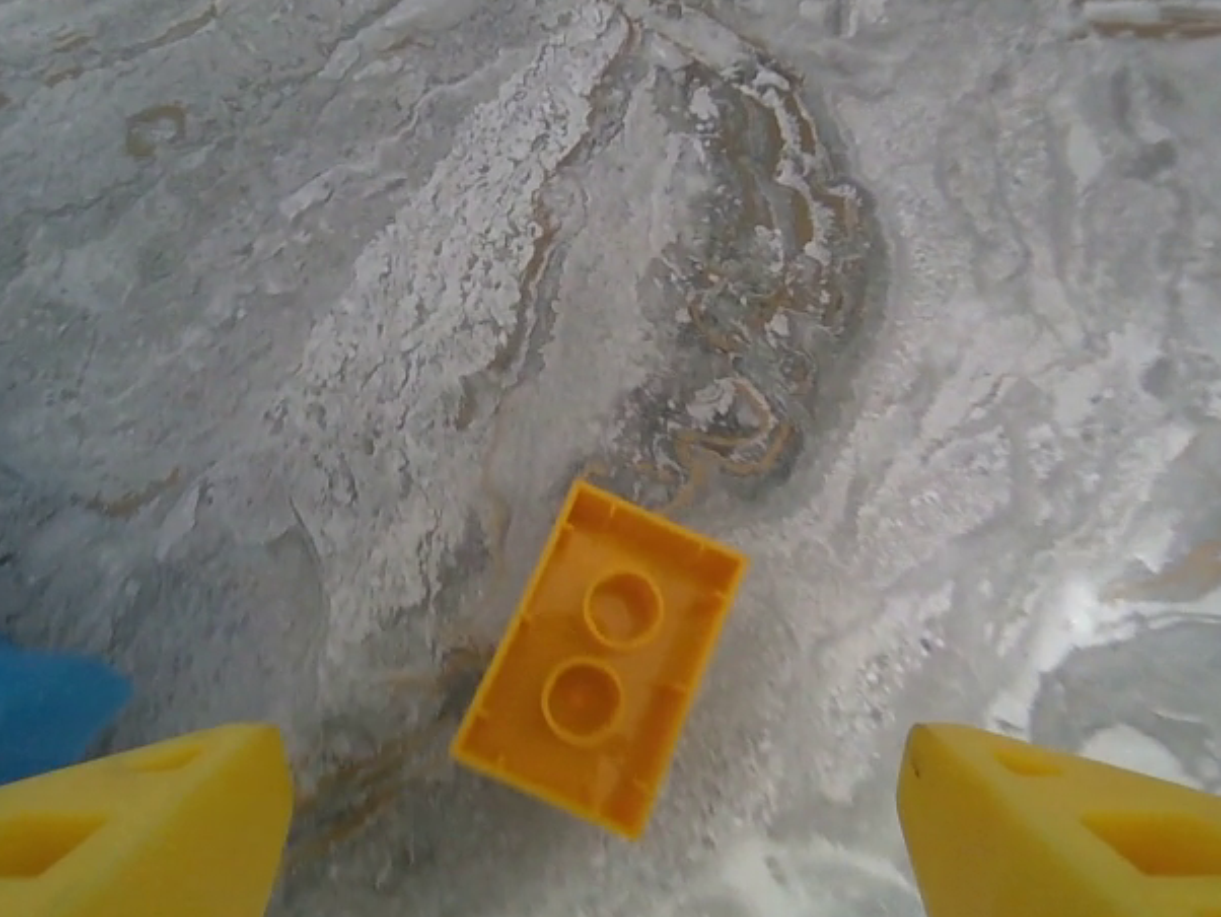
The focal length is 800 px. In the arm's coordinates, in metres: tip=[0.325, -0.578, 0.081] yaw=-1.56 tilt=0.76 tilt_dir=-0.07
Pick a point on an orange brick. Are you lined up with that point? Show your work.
Orange brick: pixel (601, 656)
Where the gripper would land if lowered vertically: (577, 758)
Gap right in the picture ≈ 0.004 m
Gap up in the picture ≈ 0.016 m
Picture right, in the arm's axes = (cos(yaw), sin(yaw)) = (cos(-1.56), sin(-1.56)) = (0.011, -1.000)
Picture up, in the arm's axes = (-sin(yaw), cos(yaw)) = (1.000, 0.011)
Move = gap right · picture right + gap up · picture up = 0.004 · (0.011, -1.000) + 0.016 · (1.000, 0.011) = (0.016, -0.004) m
Goal = tip + move = (0.325, -0.578) + (0.016, -0.004) = (0.341, -0.582) m
Distance to move = √(0.016² + (-0.004)²) = 0.016 m
Lined up (within 0.02 m)? 0.016 < 0.02, so yes
